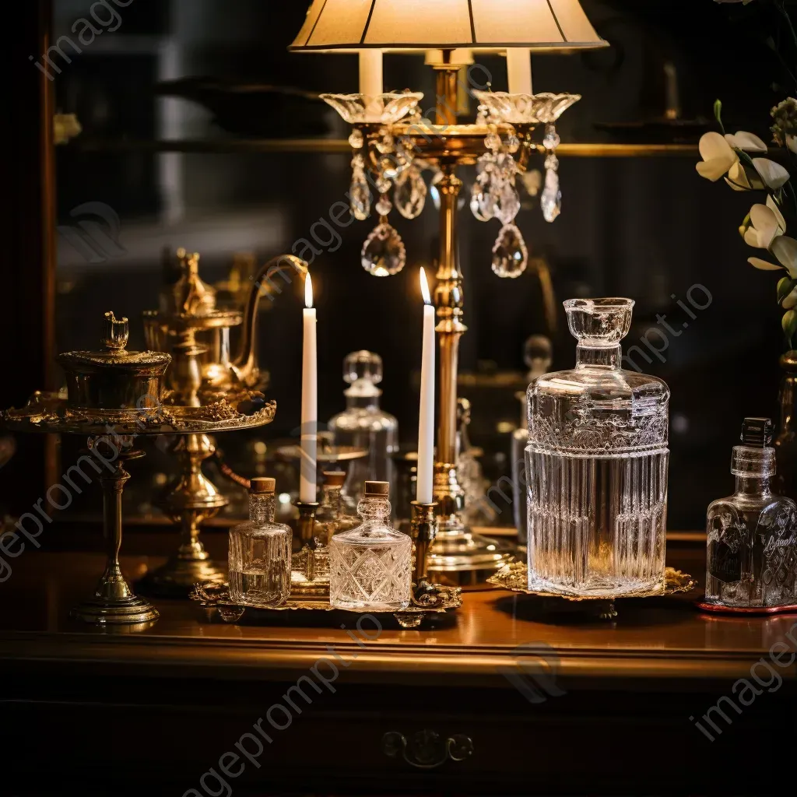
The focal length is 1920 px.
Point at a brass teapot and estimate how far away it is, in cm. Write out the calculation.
Position in the image: (212, 330)
Opposite edges: (173, 402), (280, 255)
Size in the image = sqrt((280 - 173)^2 + (402 - 255)^2) = 182 px
Real size ≈ 16.8 cm
Distance = focal length * real size / size in the image = 1920 * 16.8 / 182 = 177.2 cm
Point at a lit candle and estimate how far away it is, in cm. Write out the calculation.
Position in the image: (426, 401)
Opposite edges: (425, 272), (425, 503)
Size in the image = 503 - 272 = 231 px
Real size ≈ 19.4 cm
Distance = focal length * real size / size in the image = 1920 * 19.4 / 231 = 161.2 cm
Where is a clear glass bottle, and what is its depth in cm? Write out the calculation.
Position in the image: (598, 464)
Opposite edges: (593, 593), (600, 299)
Size in the image = sqrt((600 - 593)^2 + (593 - 299)^2) = 294 px
Real size ≈ 25.2 cm
Distance = focal length * real size / size in the image = 1920 * 25.2 / 294 = 164.6 cm
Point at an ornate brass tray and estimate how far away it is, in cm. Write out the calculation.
Position in the image: (403, 618)
Opposite edges: (191, 596), (458, 605)
Size in the image = sqrt((458 - 191)^2 + (605 - 596)^2) = 267 px
Real size ≈ 22.6 cm
Distance = focal length * real size / size in the image = 1920 * 22.6 / 267 = 162.5 cm
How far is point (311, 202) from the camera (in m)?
1.945
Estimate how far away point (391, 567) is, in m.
1.602
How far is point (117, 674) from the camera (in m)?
1.560
